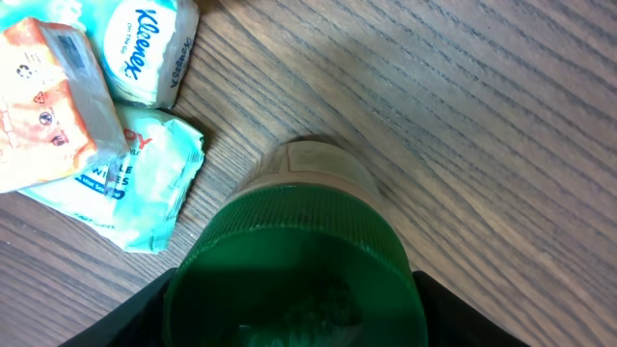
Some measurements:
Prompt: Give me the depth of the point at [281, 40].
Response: approx. 15.0 centimeters

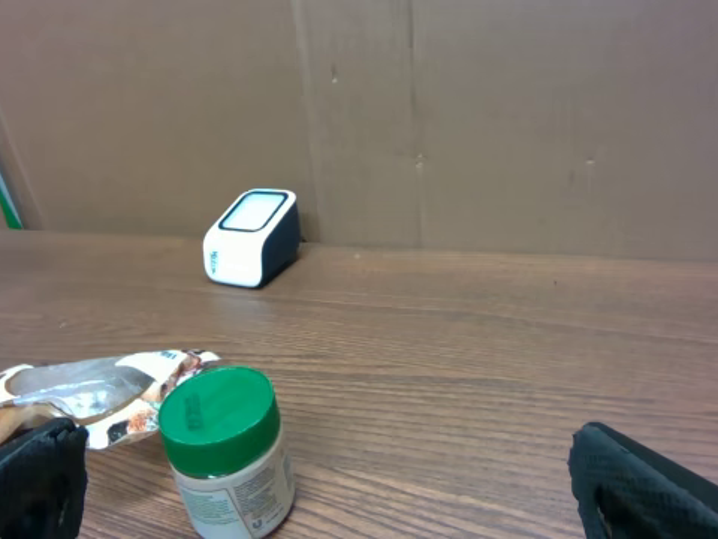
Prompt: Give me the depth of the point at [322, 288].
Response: approx. 57.7 centimeters

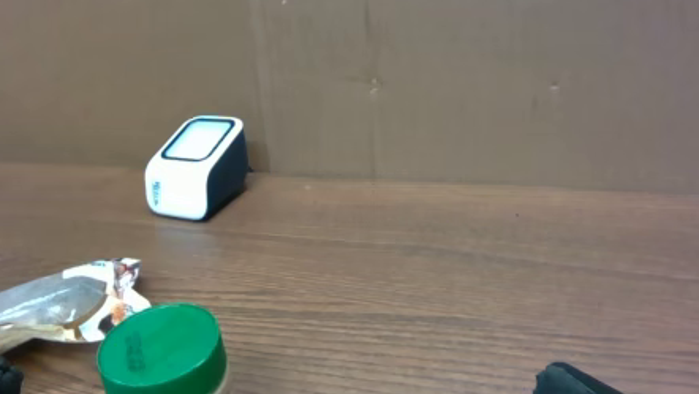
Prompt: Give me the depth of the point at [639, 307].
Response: approx. 41.0 centimeters

